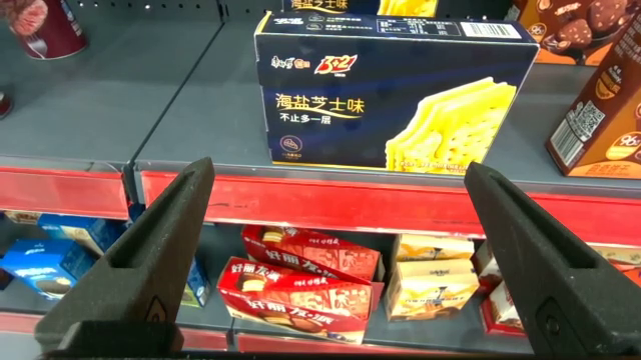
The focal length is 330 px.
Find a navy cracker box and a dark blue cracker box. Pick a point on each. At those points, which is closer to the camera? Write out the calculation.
Navy cracker box: at (391, 89), depth ≈ 19.7 cm
Dark blue cracker box: at (52, 261), depth ≈ 49.4 cm
Depths: 19.7 < 49.4
Answer: navy cracker box
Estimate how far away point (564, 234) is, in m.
0.082
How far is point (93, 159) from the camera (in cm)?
25.7
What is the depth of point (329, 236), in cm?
54.0
